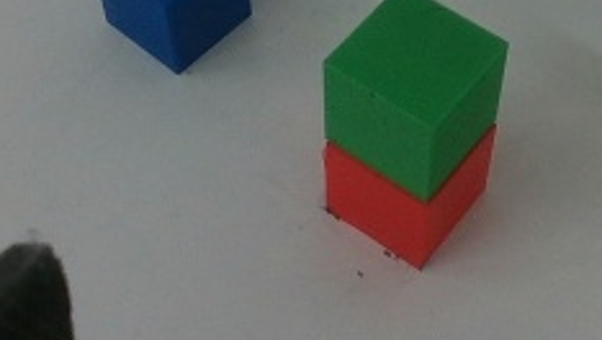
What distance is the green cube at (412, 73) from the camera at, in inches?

16.3 in.

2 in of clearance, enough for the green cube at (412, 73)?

Nope.

